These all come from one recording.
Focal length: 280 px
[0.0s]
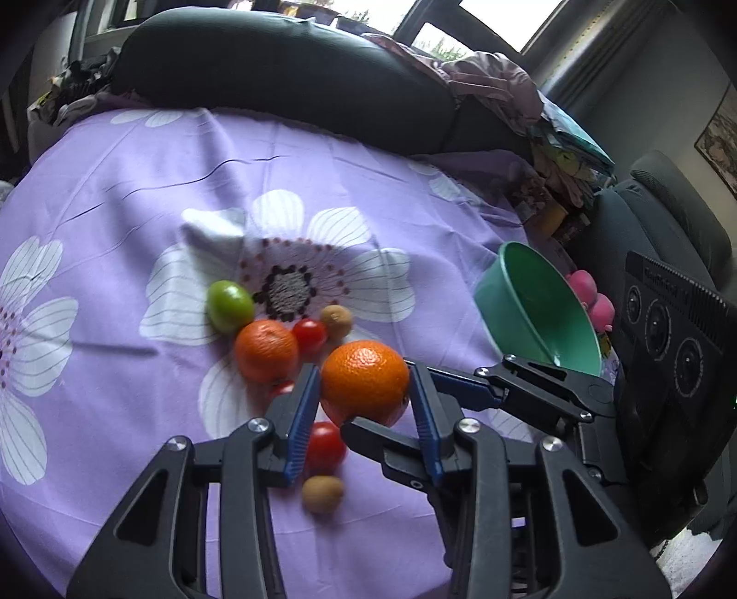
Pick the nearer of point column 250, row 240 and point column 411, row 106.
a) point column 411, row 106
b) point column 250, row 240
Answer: b) point column 250, row 240
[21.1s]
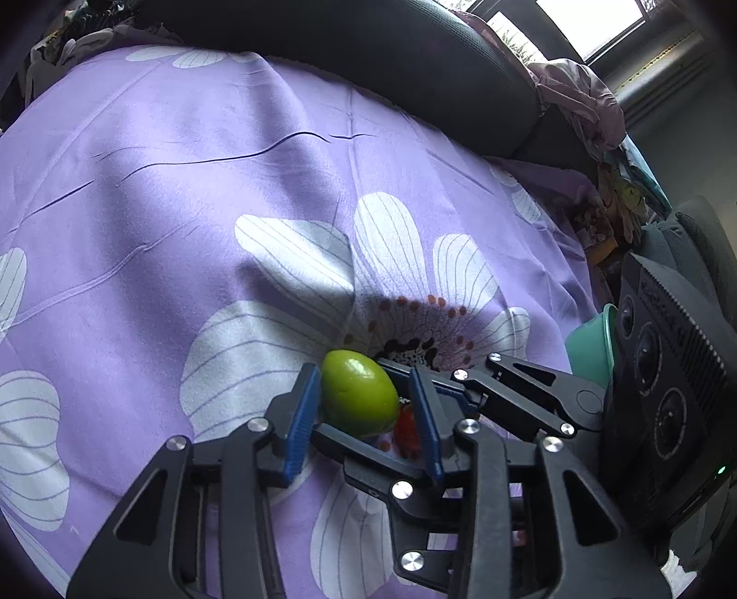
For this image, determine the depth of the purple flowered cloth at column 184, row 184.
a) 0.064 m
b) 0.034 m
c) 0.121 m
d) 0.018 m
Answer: c) 0.121 m
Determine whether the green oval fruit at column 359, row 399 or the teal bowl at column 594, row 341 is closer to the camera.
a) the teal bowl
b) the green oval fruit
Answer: b) the green oval fruit
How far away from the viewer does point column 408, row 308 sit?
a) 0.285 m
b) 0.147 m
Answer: b) 0.147 m
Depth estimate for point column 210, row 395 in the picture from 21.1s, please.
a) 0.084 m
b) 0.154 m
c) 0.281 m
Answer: a) 0.084 m
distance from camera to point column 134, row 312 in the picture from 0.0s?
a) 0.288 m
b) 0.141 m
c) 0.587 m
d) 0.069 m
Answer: b) 0.141 m
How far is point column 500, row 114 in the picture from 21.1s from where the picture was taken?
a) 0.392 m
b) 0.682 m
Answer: a) 0.392 m
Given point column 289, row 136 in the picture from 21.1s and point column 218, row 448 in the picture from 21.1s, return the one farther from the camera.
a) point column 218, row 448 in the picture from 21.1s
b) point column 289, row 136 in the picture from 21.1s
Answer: b) point column 289, row 136 in the picture from 21.1s
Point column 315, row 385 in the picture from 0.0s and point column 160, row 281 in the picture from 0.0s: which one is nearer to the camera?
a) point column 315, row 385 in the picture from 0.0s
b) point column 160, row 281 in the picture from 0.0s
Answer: a) point column 315, row 385 in the picture from 0.0s
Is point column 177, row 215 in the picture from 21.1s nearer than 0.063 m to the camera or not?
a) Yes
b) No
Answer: b) No
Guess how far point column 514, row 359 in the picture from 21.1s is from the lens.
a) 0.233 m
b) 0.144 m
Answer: b) 0.144 m
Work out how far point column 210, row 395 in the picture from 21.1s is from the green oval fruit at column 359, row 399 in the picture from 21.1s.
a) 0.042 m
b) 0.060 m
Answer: b) 0.060 m
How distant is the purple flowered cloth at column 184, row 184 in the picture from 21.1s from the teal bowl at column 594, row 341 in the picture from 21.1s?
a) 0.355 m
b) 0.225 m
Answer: a) 0.355 m
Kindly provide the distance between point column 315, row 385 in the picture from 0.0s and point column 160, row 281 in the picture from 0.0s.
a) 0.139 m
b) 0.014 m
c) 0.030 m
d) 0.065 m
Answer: a) 0.139 m
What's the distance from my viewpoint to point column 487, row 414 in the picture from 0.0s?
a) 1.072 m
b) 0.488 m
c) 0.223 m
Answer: c) 0.223 m
